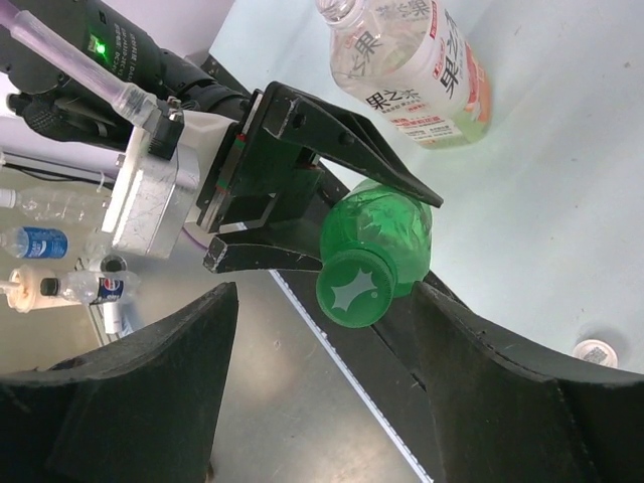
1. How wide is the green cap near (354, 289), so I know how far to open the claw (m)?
0.028 metres
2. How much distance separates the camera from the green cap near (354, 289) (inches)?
5.8 inches
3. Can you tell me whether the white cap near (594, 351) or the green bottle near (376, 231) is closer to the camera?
the green bottle
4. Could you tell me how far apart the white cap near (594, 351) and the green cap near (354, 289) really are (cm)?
28.8 centimetres
